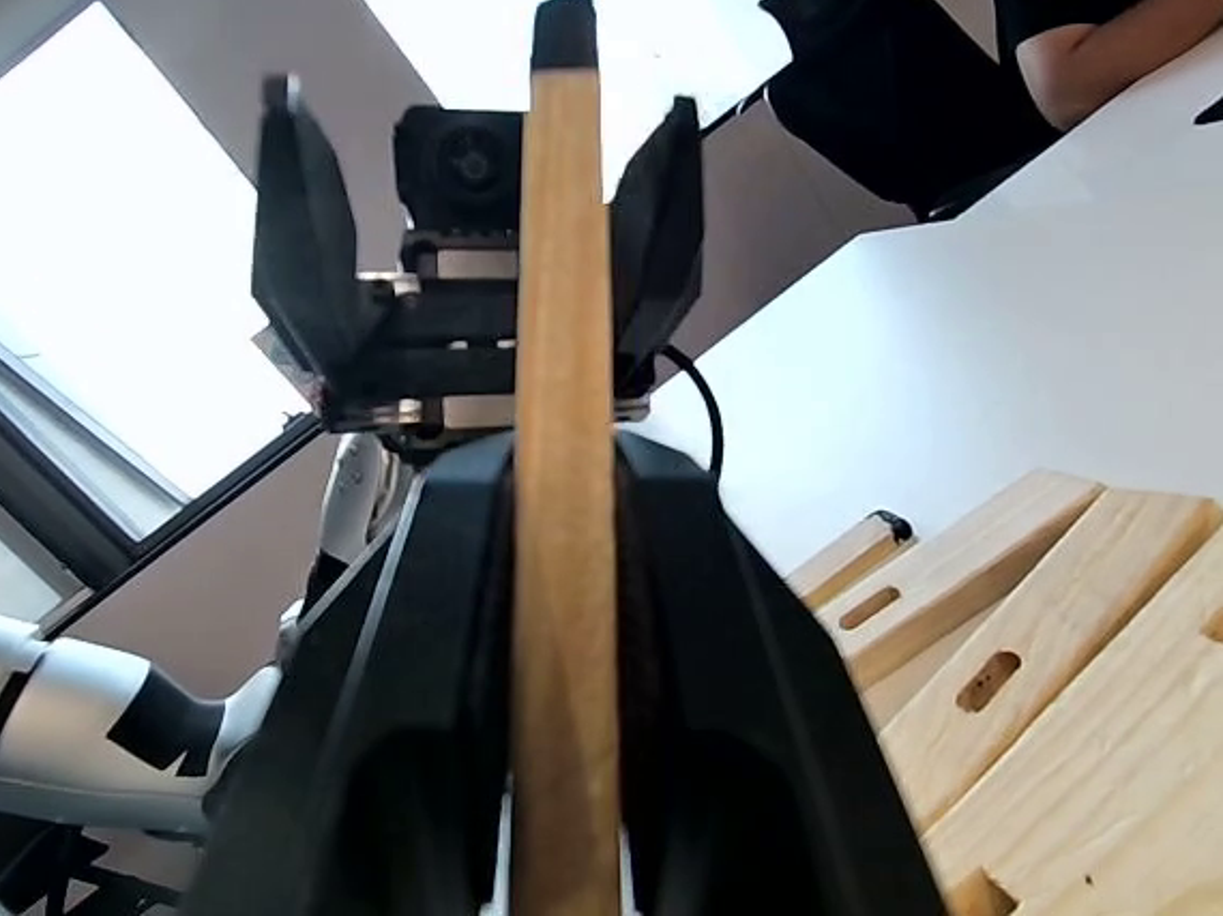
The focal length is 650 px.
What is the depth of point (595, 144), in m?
0.098
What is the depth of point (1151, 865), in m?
0.163
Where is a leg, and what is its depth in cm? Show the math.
Location: (565, 423)
Edge pixels: (513, 453), (612, 453)
Apparent span = 612 - 513 = 99 px
Real span ~ 1.2 cm
Distance = focal length * real span / apparent span = 650 * 1.2 / 99 = 7.9 cm
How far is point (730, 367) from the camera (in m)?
0.753
